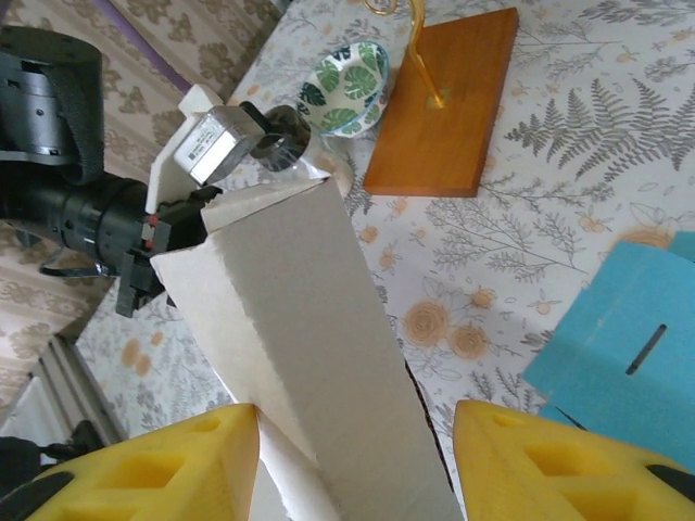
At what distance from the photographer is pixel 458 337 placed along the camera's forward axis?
356 mm

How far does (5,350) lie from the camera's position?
675 mm

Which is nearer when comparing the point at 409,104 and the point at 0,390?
the point at 409,104

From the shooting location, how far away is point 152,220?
9.44 inches

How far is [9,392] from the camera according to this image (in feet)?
2.304

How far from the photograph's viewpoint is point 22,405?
2.247ft

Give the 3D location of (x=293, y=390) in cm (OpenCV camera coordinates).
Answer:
(-1.1, 2.5, 8.3)

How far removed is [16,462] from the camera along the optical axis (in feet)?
1.403

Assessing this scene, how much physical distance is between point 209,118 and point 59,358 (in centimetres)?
64.0

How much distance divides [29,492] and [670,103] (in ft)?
1.435

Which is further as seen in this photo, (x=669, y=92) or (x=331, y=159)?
(x=331, y=159)

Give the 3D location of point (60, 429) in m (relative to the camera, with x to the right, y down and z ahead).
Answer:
(-0.419, 0.244, 0.605)

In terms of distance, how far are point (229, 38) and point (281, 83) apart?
0.634 ft

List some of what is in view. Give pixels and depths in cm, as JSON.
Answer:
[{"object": "leaf-patterned bowl", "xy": [345, 74], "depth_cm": 50.6}]

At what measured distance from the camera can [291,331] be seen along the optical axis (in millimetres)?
83

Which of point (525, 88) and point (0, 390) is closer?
point (525, 88)

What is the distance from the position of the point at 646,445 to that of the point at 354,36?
0.561 meters

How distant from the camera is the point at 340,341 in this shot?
9.1cm
